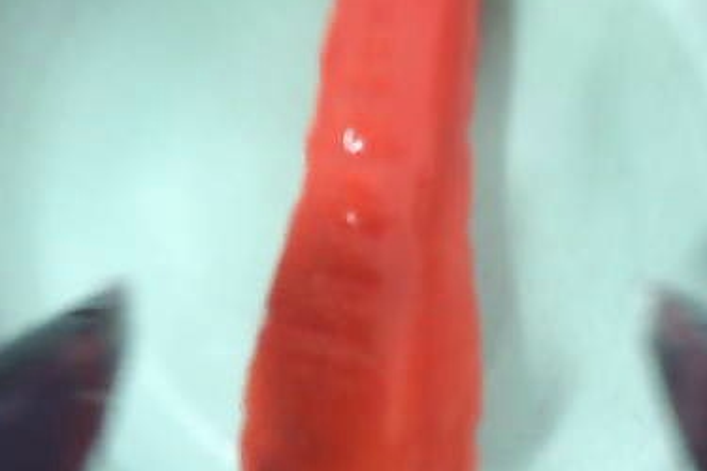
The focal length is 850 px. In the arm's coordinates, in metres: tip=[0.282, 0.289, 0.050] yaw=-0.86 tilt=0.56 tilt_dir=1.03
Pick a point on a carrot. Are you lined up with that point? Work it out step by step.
Carrot: pixel (378, 221)
Going straight down, the gripper lands at: (391, 304)
Gap right in the picture ≈ -0.002 m
Gap up in the picture ≈ 0.013 m
Picture right, in the arm's axes = (cos(yaw), sin(yaw)) = (cos(-0.86), sin(-0.86)) = (0.652, -0.758)
Picture up, in the arm's axes = (-sin(yaw), cos(yaw)) = (0.758, 0.652)
Move = gap right × picture right + gap up × picture up = -0.002 × (0.652, -0.758) + 0.013 × (0.758, 0.652) = (0.009, 0.010) m
Goal = tip + move = (0.282, 0.289) + (0.009, 0.010) = (0.291, 0.299) m
Length of the move = √(0.009² + 0.010²) = 0.013 m
Lined up (within 0.02 m)? 0.013 < 0.02, so yes
